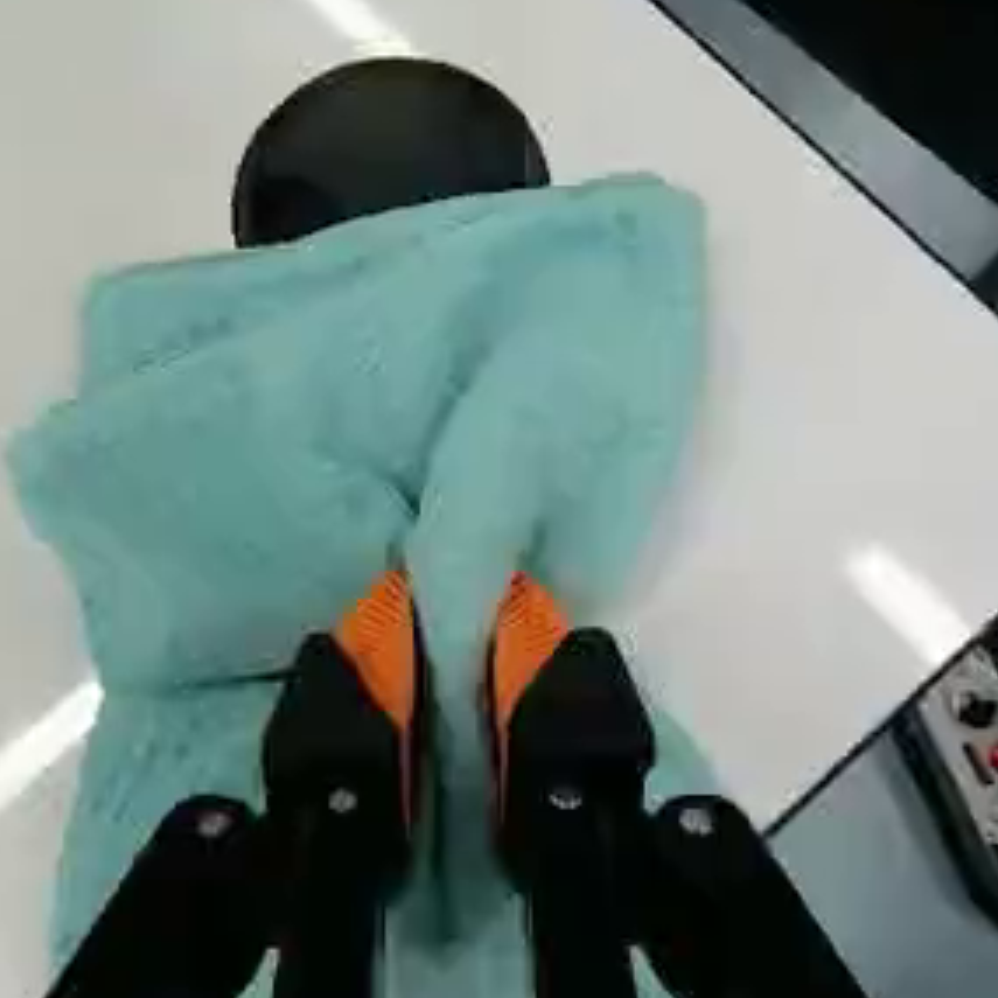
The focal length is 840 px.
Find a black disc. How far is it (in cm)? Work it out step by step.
Pixel: (379, 134)
Opposite edges: (238, 170), (515, 108)
Span in the image = sqrt((515 - 238)^2 + (170 - 108)^2) = 284 px
Physical span: about 8.0 cm
Distance = focal length * physical span / span in the image = 840 * 8.0 / 284 = 23.7 cm
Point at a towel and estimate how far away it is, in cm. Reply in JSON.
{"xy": [449, 393], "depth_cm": 19.4}
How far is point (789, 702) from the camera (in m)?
0.199
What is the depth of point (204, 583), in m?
0.192
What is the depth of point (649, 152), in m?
0.229
